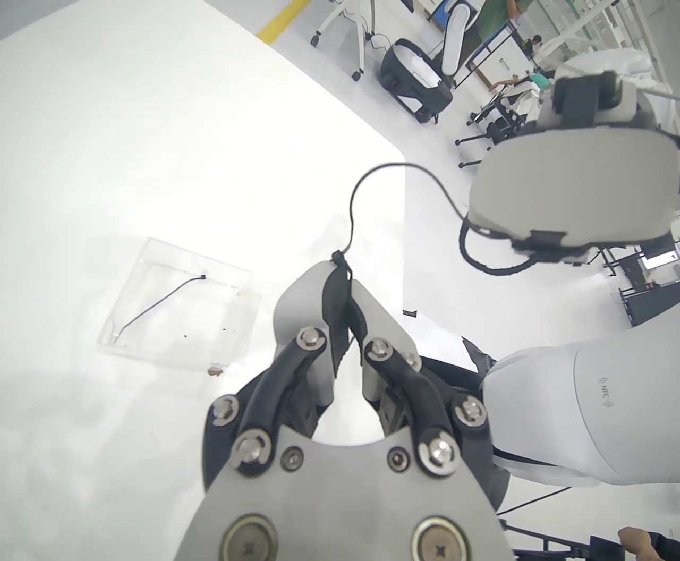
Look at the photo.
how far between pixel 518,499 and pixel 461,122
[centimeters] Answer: approximately 354.5 centimeters
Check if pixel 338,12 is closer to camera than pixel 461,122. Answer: yes
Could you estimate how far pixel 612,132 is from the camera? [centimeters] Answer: approximately 7.3 centimeters
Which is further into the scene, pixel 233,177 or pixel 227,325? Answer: pixel 233,177
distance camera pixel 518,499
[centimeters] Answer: approximately 133.5 centimeters
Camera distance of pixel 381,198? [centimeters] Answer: approximately 49.5 centimeters
